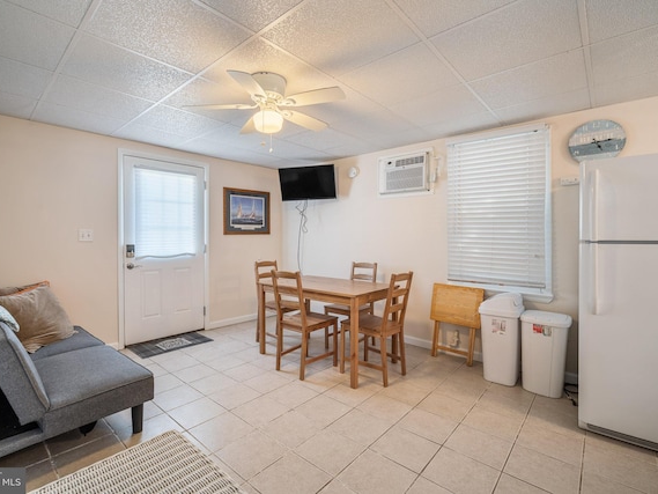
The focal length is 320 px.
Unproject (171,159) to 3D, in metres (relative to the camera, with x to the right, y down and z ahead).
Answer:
(-1.95, -1.08, 3.87)

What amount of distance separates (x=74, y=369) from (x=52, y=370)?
5.0 inches

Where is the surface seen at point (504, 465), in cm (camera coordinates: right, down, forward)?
(98, 122, 183)

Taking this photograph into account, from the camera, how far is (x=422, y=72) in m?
2.14

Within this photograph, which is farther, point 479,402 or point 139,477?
point 479,402

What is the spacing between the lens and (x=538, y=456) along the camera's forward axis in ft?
6.30

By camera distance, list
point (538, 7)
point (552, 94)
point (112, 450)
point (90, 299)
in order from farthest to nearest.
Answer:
point (90, 299), point (552, 94), point (112, 450), point (538, 7)

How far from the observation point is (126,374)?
196 centimetres

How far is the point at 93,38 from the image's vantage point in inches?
66.6

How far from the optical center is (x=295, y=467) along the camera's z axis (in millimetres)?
1765

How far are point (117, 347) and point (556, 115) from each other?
4.96 metres

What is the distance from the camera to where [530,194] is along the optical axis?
307 cm

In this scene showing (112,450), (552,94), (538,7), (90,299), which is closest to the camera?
(538,7)

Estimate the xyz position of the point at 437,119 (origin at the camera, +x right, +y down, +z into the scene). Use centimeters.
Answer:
(100, -117, 301)

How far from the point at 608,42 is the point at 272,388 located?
318cm

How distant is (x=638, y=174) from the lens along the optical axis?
6.45ft

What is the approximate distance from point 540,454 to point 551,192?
2.13m

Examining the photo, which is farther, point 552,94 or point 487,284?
point 487,284

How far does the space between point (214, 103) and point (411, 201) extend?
2.37 metres

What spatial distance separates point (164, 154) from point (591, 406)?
4582 mm

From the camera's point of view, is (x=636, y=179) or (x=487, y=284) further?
(x=487, y=284)

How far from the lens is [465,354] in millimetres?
3394

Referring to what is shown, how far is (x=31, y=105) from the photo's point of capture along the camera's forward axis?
2540mm
